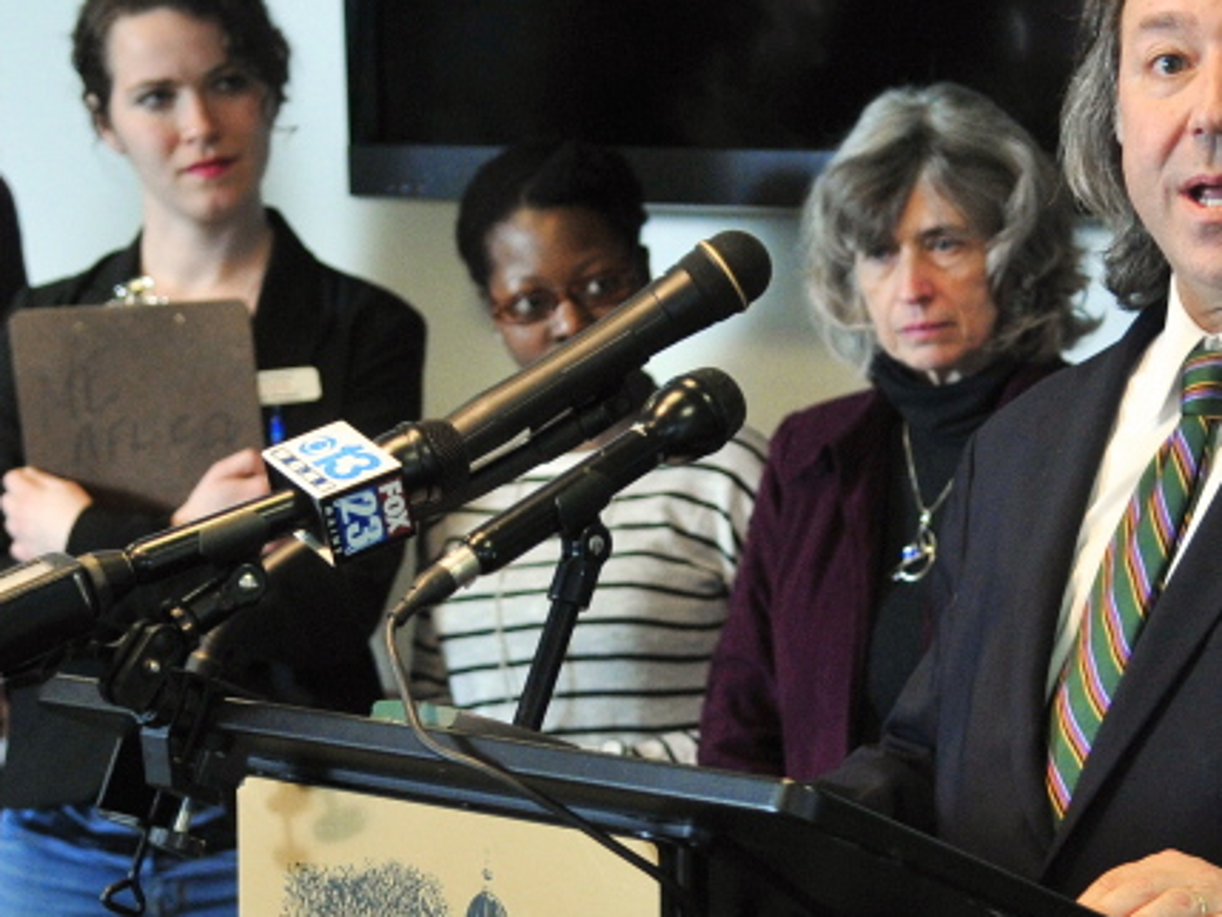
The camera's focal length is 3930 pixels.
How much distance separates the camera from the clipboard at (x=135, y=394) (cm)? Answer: About 316.3 cm.
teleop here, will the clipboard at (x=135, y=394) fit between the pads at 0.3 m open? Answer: yes
